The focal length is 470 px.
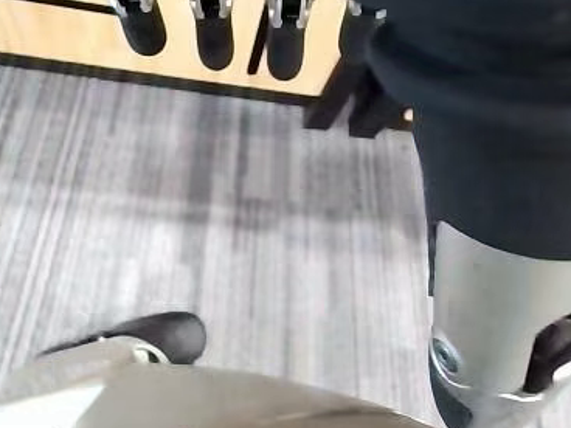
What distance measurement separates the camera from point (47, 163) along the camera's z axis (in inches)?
24.19

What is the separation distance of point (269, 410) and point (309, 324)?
422 millimetres

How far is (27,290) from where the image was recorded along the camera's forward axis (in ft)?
1.80

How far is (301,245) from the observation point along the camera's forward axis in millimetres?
650

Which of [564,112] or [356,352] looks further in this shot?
[356,352]

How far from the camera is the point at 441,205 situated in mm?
84

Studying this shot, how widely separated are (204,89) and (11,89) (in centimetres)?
27.6

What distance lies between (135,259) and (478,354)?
1.779 ft

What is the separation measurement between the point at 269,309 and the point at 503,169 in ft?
1.82

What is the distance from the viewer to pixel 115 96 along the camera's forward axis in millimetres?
675

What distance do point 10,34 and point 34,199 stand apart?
208 mm

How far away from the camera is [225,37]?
0.18m

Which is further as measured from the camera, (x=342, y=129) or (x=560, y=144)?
(x=342, y=129)

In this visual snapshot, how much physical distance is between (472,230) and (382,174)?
653 millimetres

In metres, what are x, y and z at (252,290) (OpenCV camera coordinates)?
(-0.044, 0.098, 0.611)

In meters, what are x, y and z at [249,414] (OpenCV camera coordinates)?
(-0.015, 0.079, 0.191)

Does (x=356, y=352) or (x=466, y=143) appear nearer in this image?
(x=466, y=143)

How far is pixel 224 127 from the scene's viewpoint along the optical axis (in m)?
0.69

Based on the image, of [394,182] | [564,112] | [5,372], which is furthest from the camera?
[394,182]

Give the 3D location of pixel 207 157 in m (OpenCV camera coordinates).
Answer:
(-0.115, -0.083, 0.670)

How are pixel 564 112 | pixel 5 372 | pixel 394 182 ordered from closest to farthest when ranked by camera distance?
pixel 564 112
pixel 5 372
pixel 394 182

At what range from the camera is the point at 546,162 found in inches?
2.59

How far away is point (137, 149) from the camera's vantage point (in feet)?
2.13
